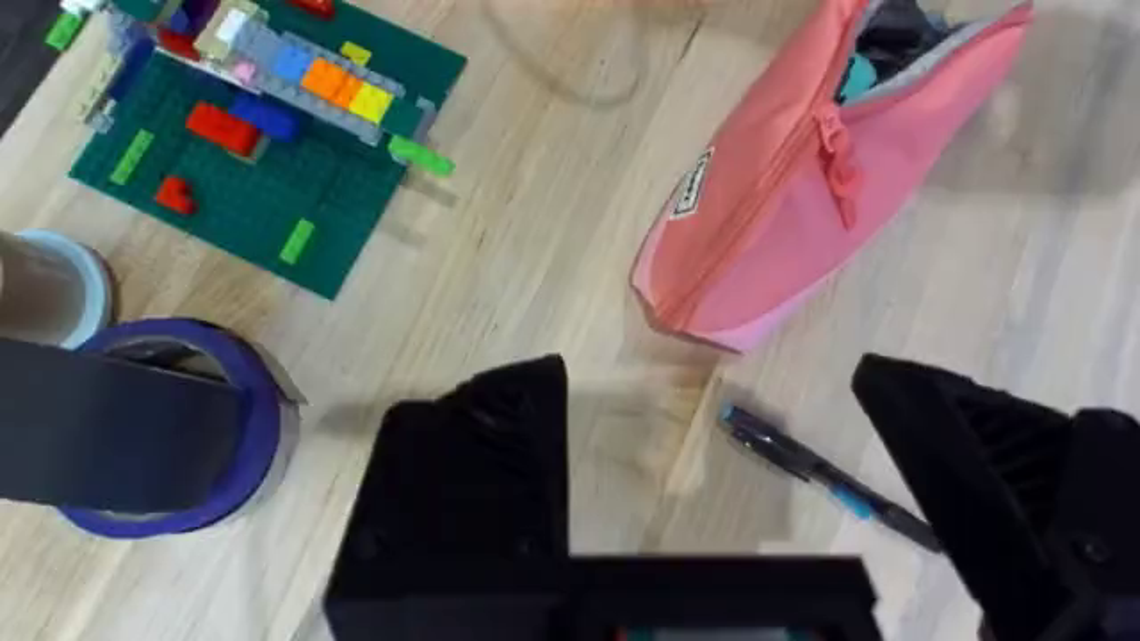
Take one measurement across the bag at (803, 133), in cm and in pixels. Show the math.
Real size ≈ 9.6 cm
Opposite edges: (749, 90), (899, 208)
Size in pixels = sqrt((899 - 749)^2 + (208 - 90)^2) = 191 px
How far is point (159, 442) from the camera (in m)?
0.22
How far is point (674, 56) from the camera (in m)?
0.39
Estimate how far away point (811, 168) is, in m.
0.29
